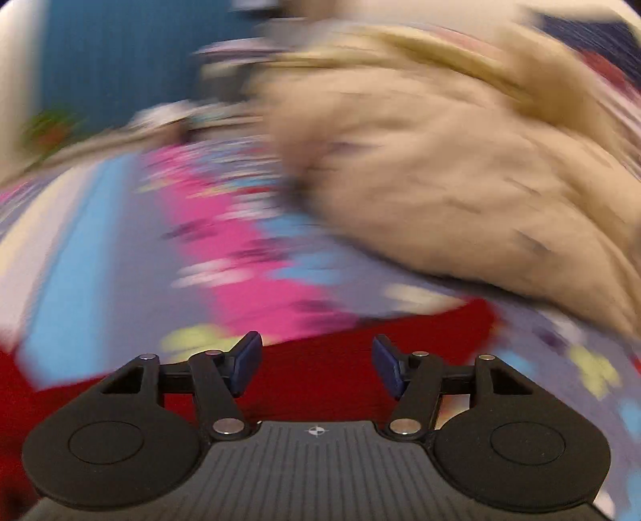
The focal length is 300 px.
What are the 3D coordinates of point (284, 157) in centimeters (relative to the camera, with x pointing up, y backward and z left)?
(17.4, -44.6, 5.1)

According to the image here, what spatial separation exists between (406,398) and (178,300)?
0.269 meters

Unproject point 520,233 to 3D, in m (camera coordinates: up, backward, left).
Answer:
(0.037, -0.262, -0.214)

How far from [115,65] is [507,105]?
234.8 centimetres

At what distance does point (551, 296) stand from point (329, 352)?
0.901 ft

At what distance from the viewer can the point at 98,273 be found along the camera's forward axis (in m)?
0.306

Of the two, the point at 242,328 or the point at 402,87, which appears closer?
the point at 242,328

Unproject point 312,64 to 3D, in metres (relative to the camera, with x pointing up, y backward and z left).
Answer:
(0.304, -0.372, 0.007)

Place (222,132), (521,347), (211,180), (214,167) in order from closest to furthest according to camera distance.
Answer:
1. (521,347)
2. (211,180)
3. (214,167)
4. (222,132)

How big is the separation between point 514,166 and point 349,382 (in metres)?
0.285

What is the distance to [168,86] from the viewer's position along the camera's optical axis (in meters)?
1.690

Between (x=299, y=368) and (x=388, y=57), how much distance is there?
1.351 feet

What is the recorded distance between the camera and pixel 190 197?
22.02 inches

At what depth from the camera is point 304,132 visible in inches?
15.07

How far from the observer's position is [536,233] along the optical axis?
0.836 ft

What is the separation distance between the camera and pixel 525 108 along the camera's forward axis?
0.304 meters

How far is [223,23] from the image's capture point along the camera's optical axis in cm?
162.0

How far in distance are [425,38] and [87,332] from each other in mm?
544

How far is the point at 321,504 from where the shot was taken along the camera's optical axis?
38 millimetres

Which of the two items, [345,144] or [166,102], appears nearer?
[345,144]

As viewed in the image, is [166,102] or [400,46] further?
[166,102]

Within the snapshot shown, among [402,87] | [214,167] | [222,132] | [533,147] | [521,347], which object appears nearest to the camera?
[521,347]

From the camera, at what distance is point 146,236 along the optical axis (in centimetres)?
40.5
